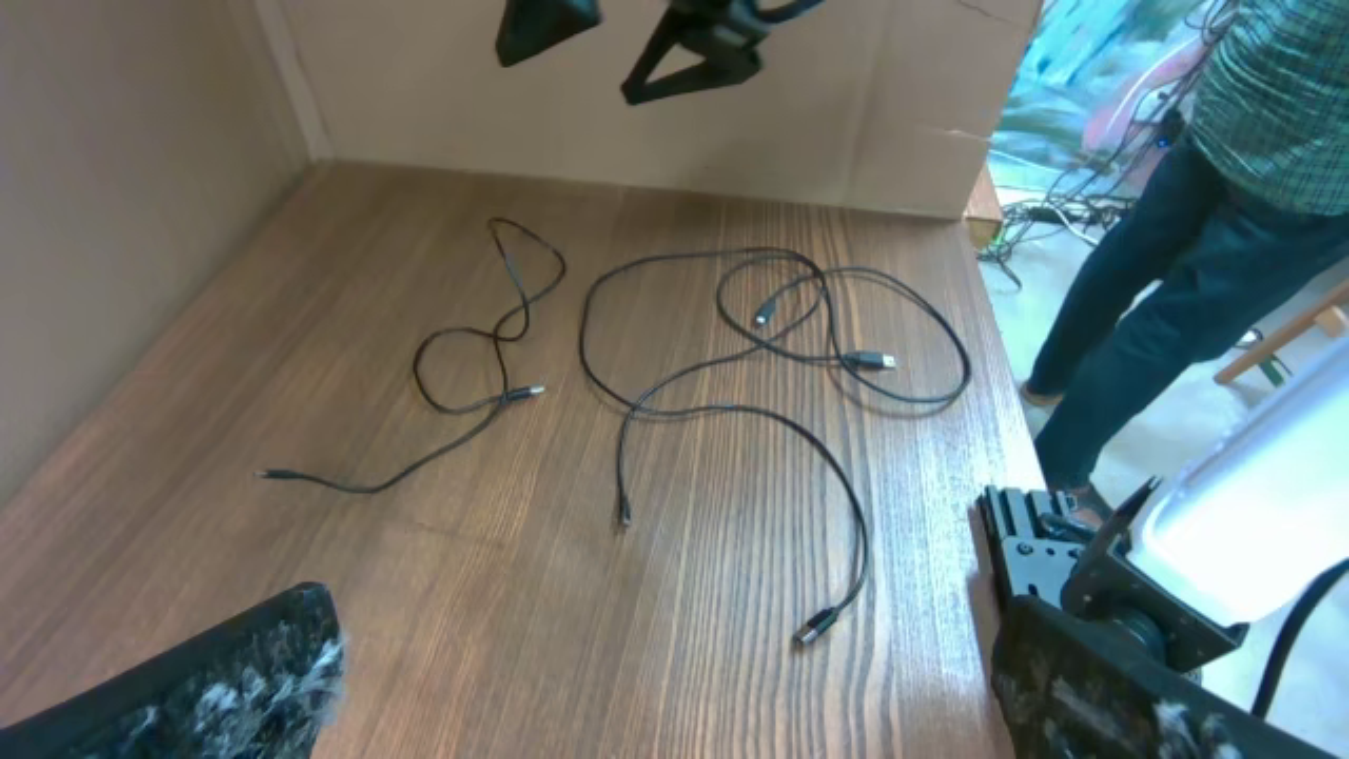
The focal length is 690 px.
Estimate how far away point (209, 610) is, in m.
0.457
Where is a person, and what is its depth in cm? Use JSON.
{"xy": [1202, 211], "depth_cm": 113.5}
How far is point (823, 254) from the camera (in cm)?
74.8
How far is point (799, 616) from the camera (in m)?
0.471
